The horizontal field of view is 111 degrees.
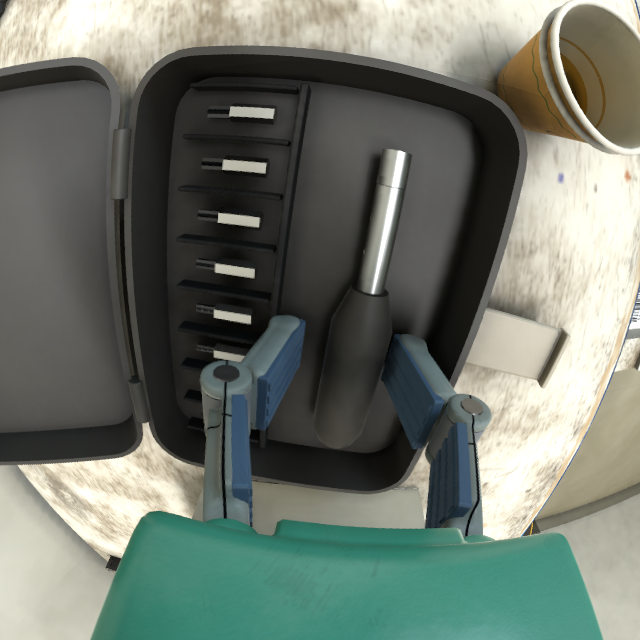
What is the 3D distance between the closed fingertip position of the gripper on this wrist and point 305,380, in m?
0.033

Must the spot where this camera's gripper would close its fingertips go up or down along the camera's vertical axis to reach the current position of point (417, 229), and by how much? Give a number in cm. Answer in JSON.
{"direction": "up", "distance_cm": 5.1}

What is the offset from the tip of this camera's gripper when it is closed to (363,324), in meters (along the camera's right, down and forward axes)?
(0.005, -0.015, -0.011)

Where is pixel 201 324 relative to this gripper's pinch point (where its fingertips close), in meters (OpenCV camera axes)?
(-0.062, -0.015, 0.015)

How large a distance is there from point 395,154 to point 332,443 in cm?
11.9

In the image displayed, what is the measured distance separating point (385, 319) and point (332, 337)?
0.021 metres

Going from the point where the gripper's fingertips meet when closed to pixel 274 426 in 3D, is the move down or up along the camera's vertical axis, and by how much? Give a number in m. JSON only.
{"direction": "down", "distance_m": 0.039}

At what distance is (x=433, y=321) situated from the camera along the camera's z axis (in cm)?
13.5

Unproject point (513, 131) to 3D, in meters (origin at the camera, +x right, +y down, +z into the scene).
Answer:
(0.060, -0.058, 0.079)

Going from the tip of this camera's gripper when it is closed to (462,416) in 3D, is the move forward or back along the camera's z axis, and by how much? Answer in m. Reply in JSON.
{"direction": "back", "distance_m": 0.038}

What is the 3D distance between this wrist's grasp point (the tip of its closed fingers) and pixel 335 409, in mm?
21

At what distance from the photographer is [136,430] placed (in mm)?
143

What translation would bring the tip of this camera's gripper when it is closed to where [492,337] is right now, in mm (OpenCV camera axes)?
(63, -9, 0)

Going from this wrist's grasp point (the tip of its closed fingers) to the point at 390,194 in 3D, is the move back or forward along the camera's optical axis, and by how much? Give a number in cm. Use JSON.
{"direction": "back", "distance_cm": 2.6}

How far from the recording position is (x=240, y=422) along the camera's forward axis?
0.075 metres

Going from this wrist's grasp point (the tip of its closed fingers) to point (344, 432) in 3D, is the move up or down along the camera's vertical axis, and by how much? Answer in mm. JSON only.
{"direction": "down", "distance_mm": 31}

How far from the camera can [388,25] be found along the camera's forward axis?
87 mm

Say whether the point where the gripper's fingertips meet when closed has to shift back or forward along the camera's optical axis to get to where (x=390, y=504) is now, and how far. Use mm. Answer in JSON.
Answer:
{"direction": "forward", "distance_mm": 54}

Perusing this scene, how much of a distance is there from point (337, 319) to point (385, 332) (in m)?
0.018

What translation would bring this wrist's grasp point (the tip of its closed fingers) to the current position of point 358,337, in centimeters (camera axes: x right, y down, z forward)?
(0.4, -1.1, -1.0)
